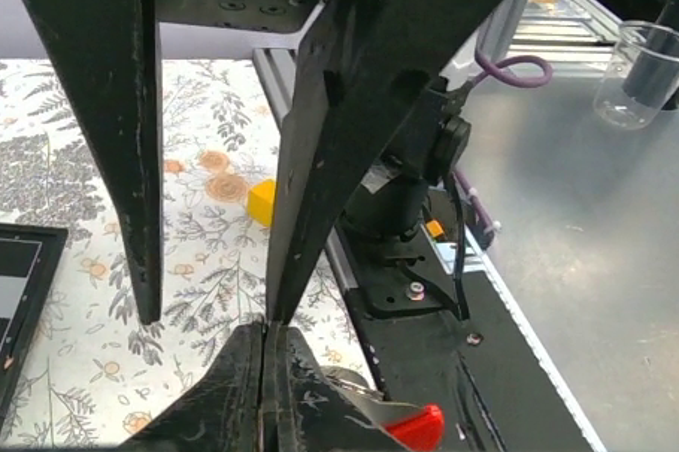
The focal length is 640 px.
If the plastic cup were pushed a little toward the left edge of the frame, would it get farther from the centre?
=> No
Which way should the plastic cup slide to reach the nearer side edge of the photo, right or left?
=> Right
